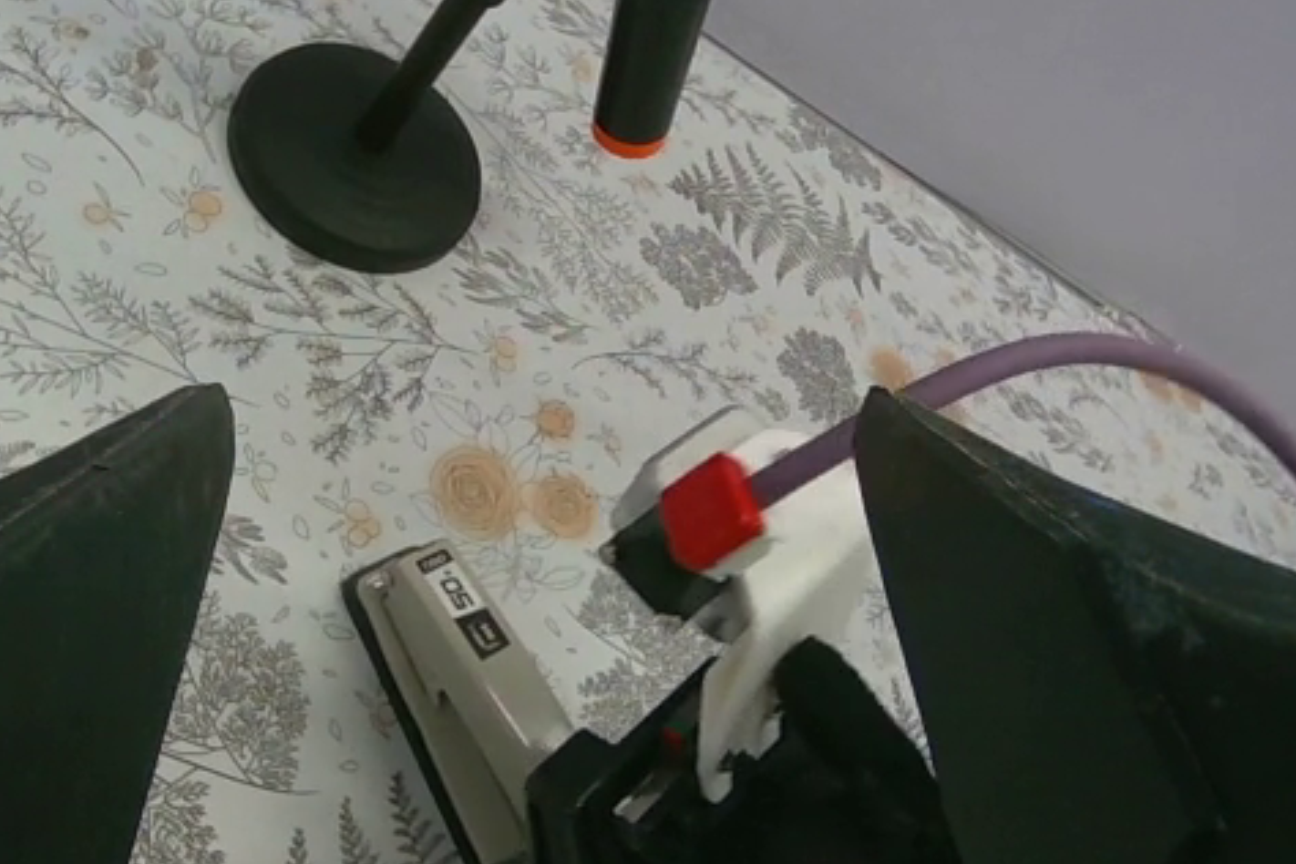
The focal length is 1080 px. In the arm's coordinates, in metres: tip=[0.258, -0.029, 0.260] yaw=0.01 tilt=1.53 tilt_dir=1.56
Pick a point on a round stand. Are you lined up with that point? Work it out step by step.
Round stand: pixel (378, 211)
Where the gripper would land if it went straight down: (112, 765)
Offset right in the image ≈ 0.049 m
Offset up in the image ≈ 0.223 m
Image right, in the arm's axes = (cos(yaw), sin(yaw)) = (cos(0.01), sin(0.01)) = (1.000, 0.010)
Image up, in the arm's axes = (-sin(yaw), cos(yaw)) = (-0.010, 1.000)
Move = offset right · image right + offset up · image up = 0.049 · (1.000, 0.010) + 0.223 · (-0.010, 1.000) = (0.047, 0.223) m
Goal = tip + move = (0.258, -0.029) + (0.047, 0.223) = (0.305, 0.194) m
Length of the move = √(0.047² + 0.223²) = 0.228 m
Lined up (within 0.02 m)? 0.228 ≥ 0.02, so no
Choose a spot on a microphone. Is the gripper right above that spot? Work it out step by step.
Microphone: pixel (354, 157)
Where the gripper would land if it went straight down: (112, 765)
Offset right in the image ≈ 0.034 m
Offset up in the image ≈ 0.244 m
Image right, in the arm's axes = (cos(yaw), sin(yaw)) = (cos(0.01), sin(0.01)) = (1.000, 0.010)
Image up, in the arm's axes = (-sin(yaw), cos(yaw)) = (-0.010, 1.000)
Move = offset right · image right + offset up · image up = 0.034 · (1.000, 0.010) + 0.244 · (-0.010, 1.000) = (0.032, 0.244) m
Goal = tip + move = (0.258, -0.029) + (0.032, 0.244) = (0.290, 0.215) m
Length of the move = √(0.032² + 0.244²) = 0.246 m
Lined up (within 0.02 m)? 0.246 ≥ 0.02, so no
